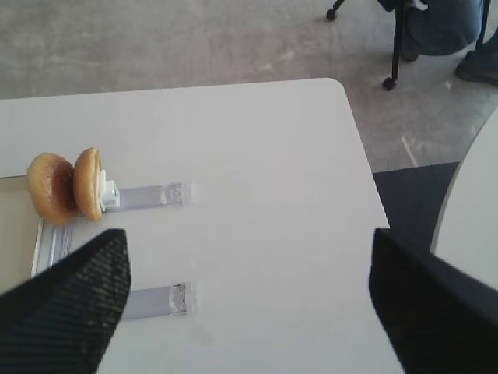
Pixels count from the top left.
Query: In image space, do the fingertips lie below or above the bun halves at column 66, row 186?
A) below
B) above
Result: A)
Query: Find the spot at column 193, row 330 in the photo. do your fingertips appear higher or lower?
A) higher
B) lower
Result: A)
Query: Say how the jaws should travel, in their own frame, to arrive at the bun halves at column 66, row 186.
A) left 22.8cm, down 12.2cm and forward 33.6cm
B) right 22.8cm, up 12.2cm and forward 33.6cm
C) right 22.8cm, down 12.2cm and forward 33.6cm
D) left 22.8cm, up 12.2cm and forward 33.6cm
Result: A)
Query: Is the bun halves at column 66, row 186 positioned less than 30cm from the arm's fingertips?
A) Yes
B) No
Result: B)
